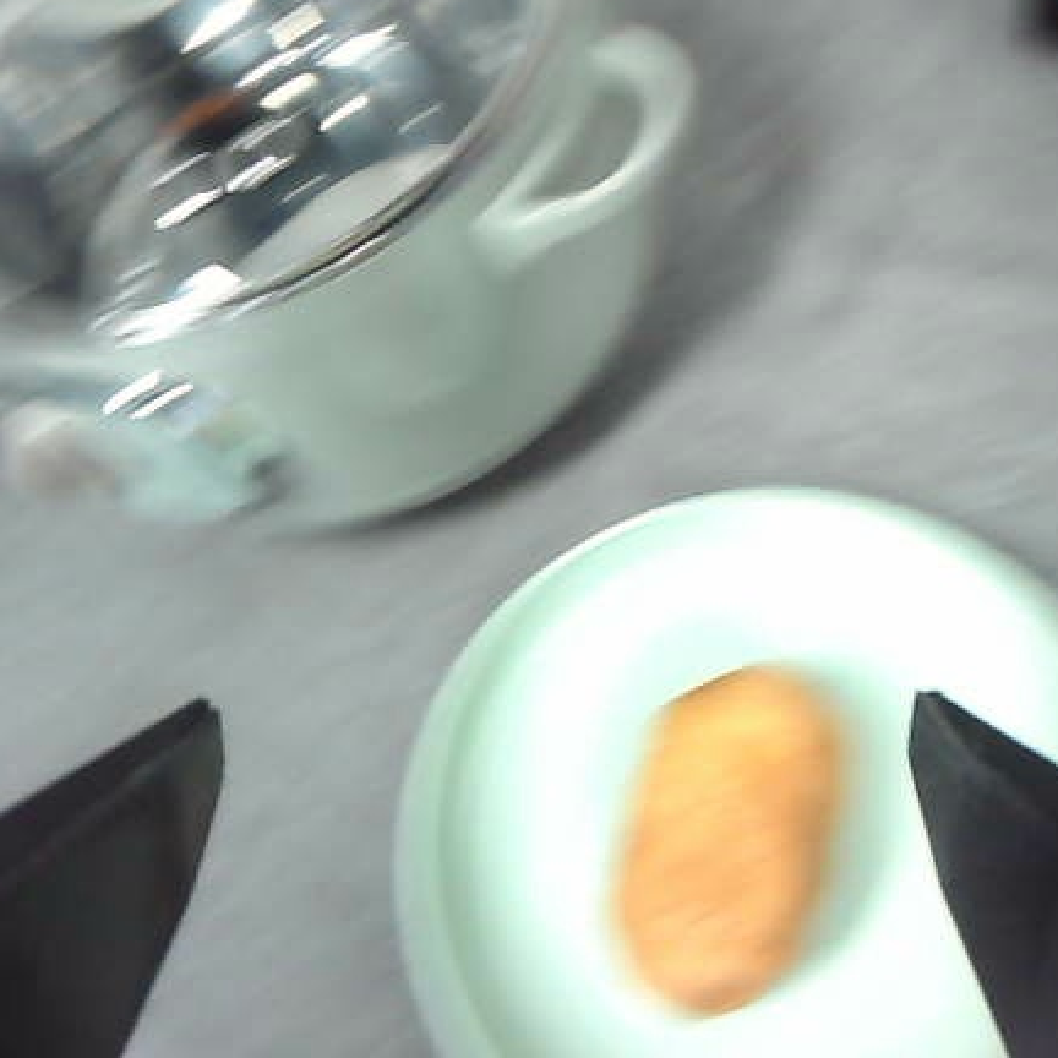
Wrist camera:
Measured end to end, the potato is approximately 8.7 centimetres.
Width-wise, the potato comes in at 5.0 centimetres.
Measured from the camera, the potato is 27.2 centimetres away.
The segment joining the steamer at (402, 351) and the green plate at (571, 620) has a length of 10.3 centimetres.
